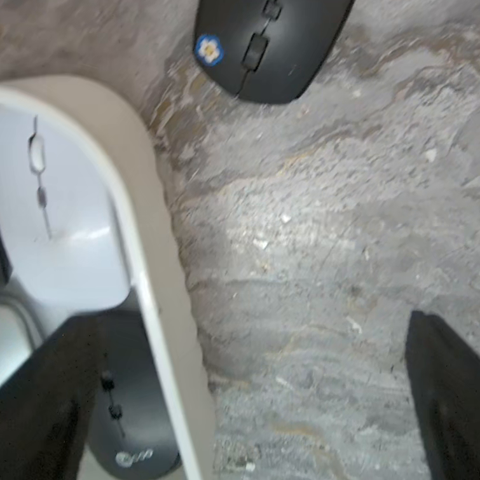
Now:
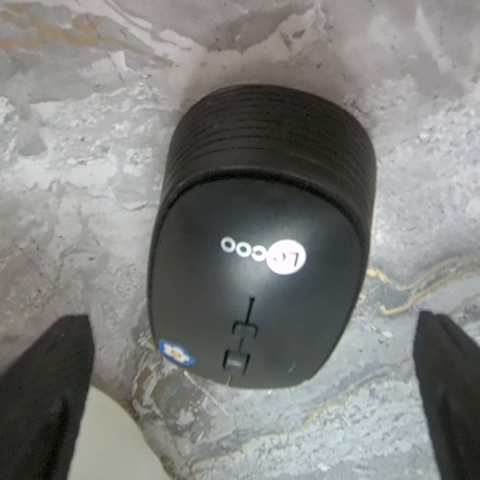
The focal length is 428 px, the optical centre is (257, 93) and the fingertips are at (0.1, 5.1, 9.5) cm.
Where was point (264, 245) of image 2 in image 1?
out of view
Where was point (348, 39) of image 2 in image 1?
out of view
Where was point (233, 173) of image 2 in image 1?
out of view
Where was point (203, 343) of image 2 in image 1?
[235, 30]
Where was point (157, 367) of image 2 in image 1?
[176, 99]
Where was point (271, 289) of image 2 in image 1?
out of view
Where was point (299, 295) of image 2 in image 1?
out of view
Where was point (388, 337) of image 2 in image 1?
[357, 97]
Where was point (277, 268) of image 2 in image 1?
out of view
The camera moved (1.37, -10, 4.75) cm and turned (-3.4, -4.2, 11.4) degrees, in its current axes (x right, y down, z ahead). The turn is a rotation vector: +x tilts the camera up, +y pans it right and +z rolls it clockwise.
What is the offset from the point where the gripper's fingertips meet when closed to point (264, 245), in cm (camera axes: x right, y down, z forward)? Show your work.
In image 1: out of view, so can't triangulate
Depth by eye ≈ 10.2 cm
Right of the camera ≈ 0.2 cm
Down from the camera ≈ 3.4 cm
From the fingertips = (right, down, depth) − fingertips = (0.2, 3.4, 10.2) − (0.1, 5.1, 9.5) = (0.1, -1.7, 0.7) cm
If I closed now, would that point be between the fingertips? maybe
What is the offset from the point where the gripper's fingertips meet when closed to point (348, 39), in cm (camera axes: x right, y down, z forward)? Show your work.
In image 1: out of view, so can't triangulate
Depth by eye ≈ 11.6 cm
Right of the camera = (x − centre x) × depth ÷ focal length = (348 − 257) × 11.6 ÷ 428 = 2.5 cm
Down from the camera = (y − centre y) × depth ÷ focal length = (39 − 93) × 11.6 ÷ 428 = -1.5 cm
From the fingertips = (right, down, depth) − fingertips = (2.5, -1.5, 11.6) − (0.1, 5.1, 9.5) = (2.4, -6.6, 2.1) cm
If I closed now, would that point be between the fingertips? no
